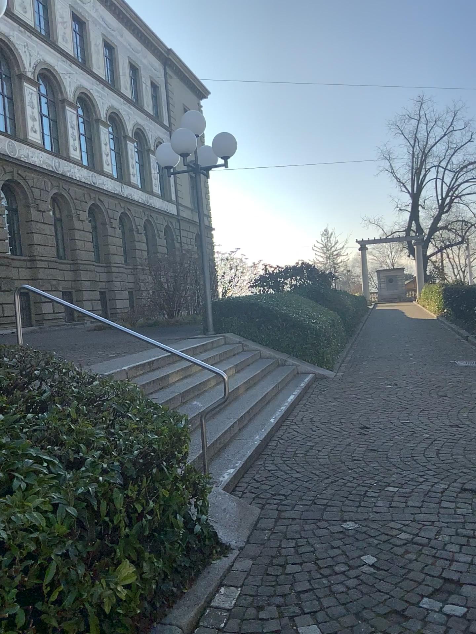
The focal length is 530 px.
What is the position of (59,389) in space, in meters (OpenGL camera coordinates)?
(-1.01, -0.45, -3.00)

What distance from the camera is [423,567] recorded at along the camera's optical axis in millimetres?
2898

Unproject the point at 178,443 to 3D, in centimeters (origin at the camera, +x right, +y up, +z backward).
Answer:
(-35, -79, -313)

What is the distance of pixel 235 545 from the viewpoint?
3318mm

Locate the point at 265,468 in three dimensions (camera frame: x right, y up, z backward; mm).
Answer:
(250, -1396, -4648)

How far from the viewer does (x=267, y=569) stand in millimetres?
3021

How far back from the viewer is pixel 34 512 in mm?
2006

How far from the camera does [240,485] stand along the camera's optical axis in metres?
4.29

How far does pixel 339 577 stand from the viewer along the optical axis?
9.45 feet

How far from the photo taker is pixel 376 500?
3842mm

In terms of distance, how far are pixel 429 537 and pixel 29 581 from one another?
94.3 inches

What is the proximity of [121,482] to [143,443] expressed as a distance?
0.87 feet

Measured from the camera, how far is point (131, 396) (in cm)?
332

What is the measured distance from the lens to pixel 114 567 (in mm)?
2299

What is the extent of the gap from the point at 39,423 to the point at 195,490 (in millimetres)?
1090
